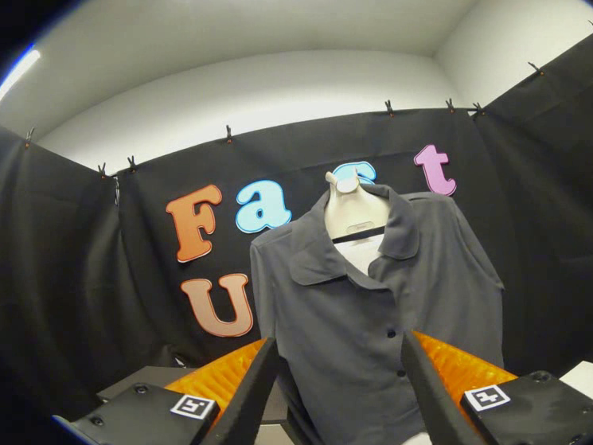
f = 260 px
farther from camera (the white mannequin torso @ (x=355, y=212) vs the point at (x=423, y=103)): point at (x=423, y=103)
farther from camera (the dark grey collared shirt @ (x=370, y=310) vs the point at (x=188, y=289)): point at (x=188, y=289)
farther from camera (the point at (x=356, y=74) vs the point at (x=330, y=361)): point at (x=356, y=74)
